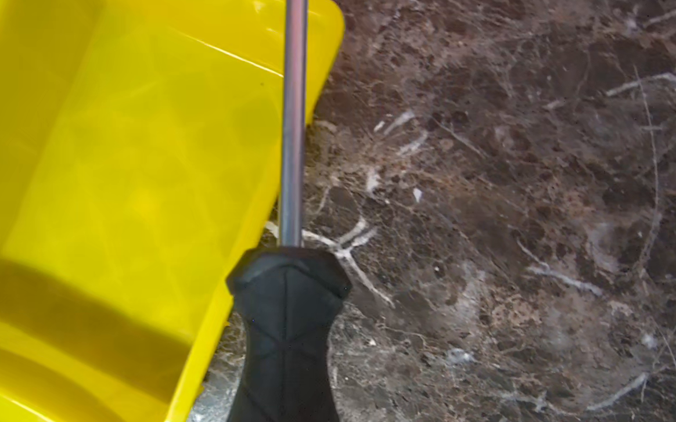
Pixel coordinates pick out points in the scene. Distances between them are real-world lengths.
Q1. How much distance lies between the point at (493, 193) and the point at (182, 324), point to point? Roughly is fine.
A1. I'd say 221 mm.

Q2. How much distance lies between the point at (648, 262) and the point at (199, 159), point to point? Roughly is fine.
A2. I'd say 296 mm.

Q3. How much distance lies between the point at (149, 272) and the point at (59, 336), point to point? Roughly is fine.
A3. I'd say 73 mm.

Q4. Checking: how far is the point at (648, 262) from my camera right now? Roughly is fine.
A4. I'd say 283 mm.

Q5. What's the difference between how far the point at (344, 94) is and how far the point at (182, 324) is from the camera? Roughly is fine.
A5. The point at (344, 94) is farther by 39 mm.

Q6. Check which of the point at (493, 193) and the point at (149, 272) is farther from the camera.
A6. The more distant is the point at (493, 193).

